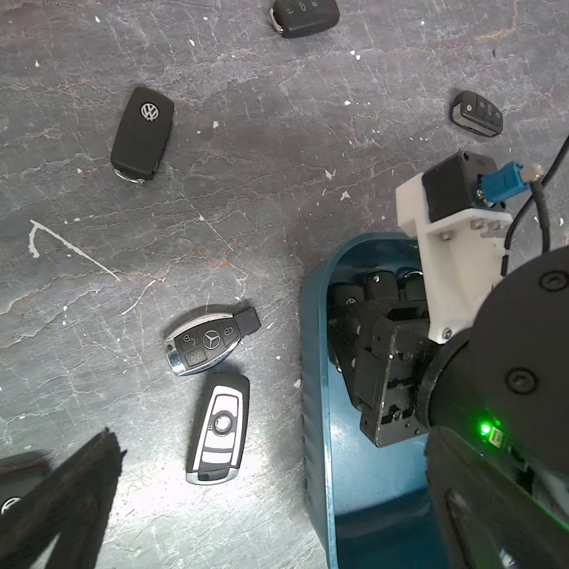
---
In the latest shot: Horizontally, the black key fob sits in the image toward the left.
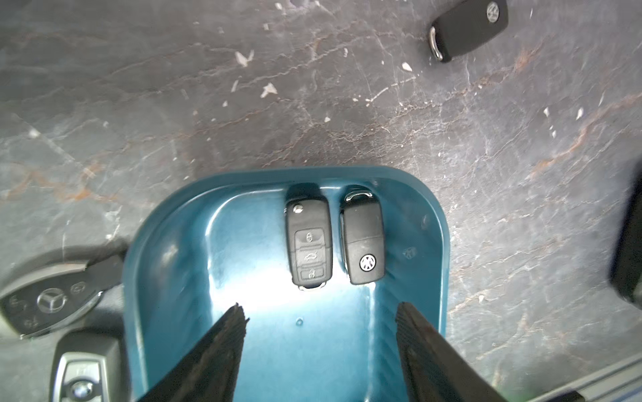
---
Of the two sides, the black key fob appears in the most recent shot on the right.
